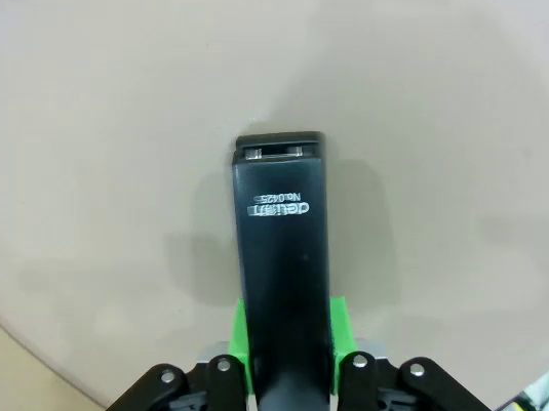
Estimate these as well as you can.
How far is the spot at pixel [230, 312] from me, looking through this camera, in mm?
~170 mm

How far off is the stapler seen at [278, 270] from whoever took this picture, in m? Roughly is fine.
~0.11 m

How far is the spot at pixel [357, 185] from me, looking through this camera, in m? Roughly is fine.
~0.14 m

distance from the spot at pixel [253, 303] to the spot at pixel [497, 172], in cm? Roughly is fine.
~11 cm

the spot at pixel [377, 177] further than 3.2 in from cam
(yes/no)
Yes

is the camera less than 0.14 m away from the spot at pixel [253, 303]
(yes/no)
Yes

